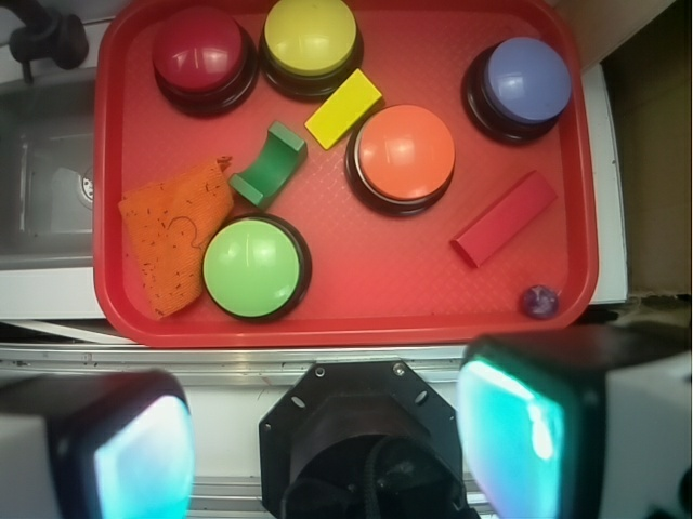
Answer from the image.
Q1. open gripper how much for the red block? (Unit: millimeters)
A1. 31 mm

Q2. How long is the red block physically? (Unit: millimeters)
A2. 95 mm

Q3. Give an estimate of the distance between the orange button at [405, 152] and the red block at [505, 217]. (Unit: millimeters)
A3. 98 mm

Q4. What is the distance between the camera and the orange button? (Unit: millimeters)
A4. 261 mm

